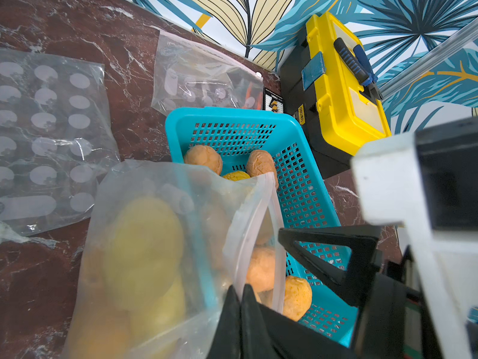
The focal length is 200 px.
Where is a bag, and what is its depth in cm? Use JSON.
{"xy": [199, 78], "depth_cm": 44.8}
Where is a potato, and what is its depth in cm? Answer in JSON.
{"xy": [261, 162], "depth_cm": 38.6}
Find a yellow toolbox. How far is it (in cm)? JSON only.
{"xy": [331, 94], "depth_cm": 40.1}
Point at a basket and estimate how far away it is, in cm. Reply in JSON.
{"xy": [235, 131], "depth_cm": 35.5}
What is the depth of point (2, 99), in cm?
26.8
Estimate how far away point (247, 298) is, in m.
0.082
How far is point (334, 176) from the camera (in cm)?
58.7
